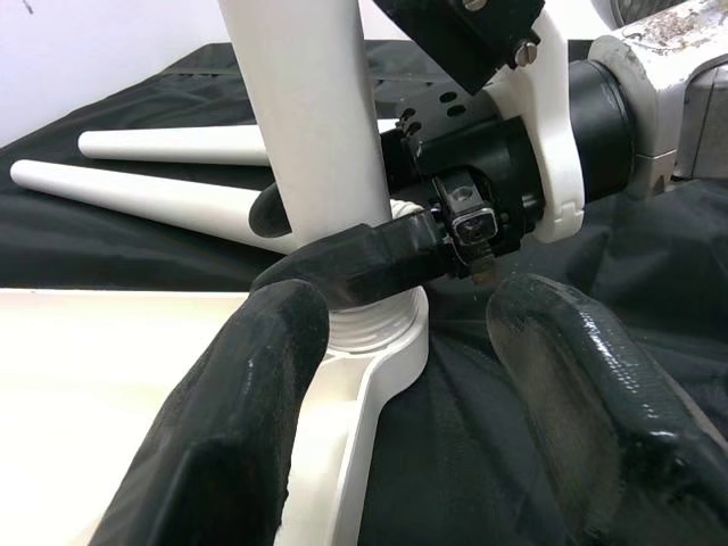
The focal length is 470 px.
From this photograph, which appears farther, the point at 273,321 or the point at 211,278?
the point at 211,278

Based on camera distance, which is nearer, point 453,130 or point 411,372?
point 453,130

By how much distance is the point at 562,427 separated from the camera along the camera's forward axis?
0.233ft

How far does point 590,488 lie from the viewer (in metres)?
0.07

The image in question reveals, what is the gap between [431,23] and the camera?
11.2cm

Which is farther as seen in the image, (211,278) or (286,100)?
(211,278)

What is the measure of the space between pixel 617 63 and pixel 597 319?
10.6 cm

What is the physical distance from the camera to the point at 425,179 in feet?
0.49

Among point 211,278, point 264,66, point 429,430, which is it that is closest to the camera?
point 264,66

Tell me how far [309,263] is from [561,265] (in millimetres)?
147

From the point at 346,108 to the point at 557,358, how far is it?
97mm

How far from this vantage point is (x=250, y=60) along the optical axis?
0.13 m

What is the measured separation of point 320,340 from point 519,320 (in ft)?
0.13

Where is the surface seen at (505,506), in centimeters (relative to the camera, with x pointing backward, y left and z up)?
(-15.8, -4.7, -8.1)

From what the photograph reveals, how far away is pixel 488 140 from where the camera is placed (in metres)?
0.14

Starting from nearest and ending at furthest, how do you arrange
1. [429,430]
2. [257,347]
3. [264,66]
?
[257,347] < [264,66] < [429,430]

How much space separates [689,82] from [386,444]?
0.16m

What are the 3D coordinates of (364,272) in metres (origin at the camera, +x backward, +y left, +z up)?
(-0.141, 0.001, 0.000)

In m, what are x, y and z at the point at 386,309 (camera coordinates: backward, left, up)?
(-0.175, -0.007, -0.015)

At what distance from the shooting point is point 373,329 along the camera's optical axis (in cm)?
17.8

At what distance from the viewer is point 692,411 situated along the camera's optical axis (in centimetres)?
5.7

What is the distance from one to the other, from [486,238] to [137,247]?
0.830 ft

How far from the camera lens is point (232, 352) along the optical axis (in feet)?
0.22
